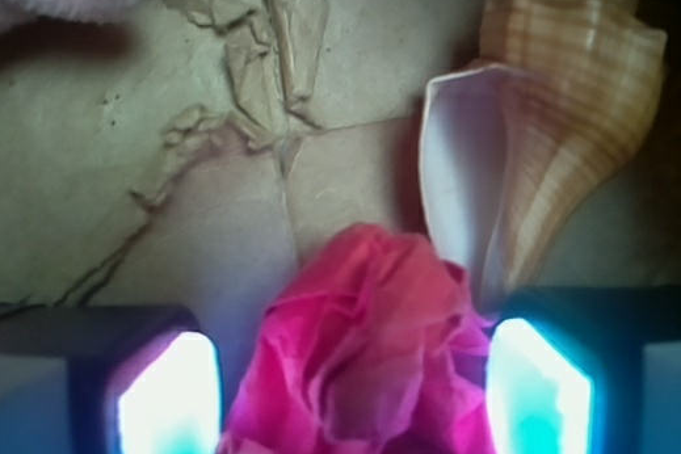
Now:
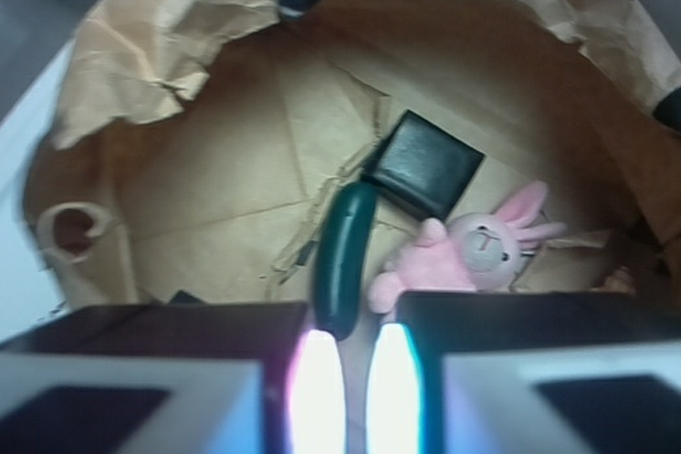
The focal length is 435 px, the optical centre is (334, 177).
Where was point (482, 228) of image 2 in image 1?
out of view
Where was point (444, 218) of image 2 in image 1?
out of view
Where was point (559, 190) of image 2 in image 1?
out of view
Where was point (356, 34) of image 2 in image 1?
out of view
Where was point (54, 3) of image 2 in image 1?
out of view
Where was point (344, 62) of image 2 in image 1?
out of view
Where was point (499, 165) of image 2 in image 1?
out of view
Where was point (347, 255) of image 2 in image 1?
out of view
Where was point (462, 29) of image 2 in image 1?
out of view
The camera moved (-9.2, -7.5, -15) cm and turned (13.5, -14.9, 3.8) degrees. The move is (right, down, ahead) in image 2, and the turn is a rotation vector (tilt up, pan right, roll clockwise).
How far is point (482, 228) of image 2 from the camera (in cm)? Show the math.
Match in image 1: out of view, so can't triangulate
Depth by eye ≈ 20.7 cm
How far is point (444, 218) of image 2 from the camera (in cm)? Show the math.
Match in image 1: out of view, so can't triangulate
Depth by eye ≈ 22.2 cm
